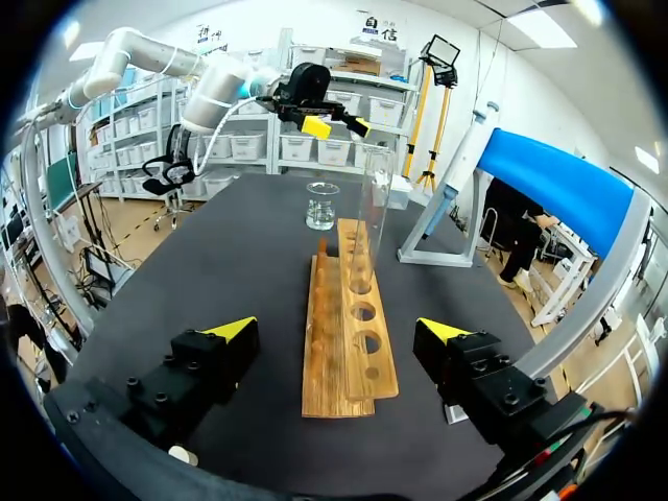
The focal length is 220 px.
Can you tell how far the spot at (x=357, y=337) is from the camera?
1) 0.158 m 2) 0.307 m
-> 1
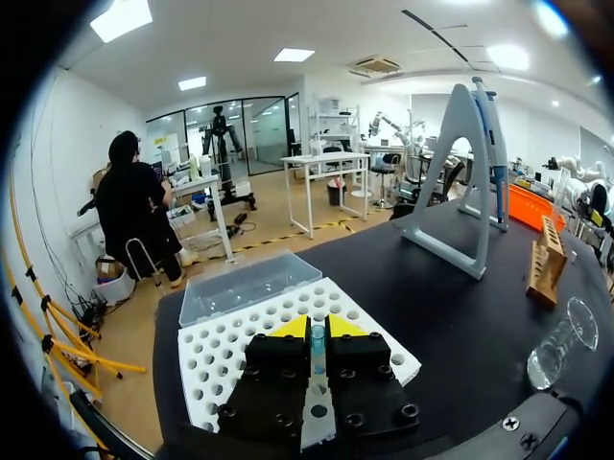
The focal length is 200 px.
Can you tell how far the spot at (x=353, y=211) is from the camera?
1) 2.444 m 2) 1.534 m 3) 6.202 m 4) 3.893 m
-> 1
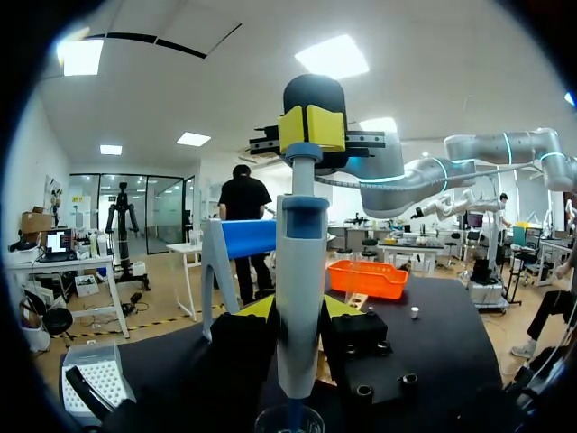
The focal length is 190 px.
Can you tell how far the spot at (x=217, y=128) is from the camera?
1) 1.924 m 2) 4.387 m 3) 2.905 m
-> 3
